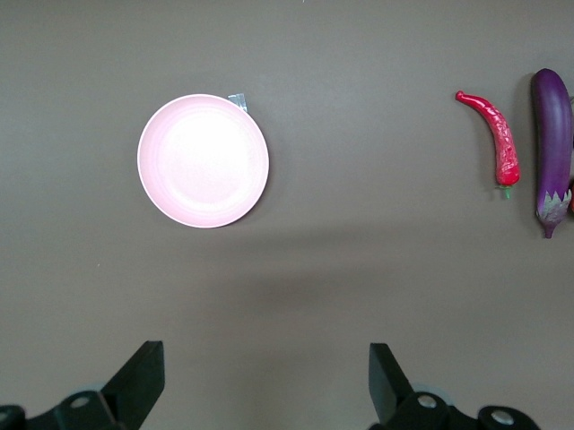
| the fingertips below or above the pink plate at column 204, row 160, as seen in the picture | Below. |
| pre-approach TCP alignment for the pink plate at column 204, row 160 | 12 cm left, then 12 cm up. |
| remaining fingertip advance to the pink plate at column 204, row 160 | 38 cm. |
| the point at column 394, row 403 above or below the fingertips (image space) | Below. |
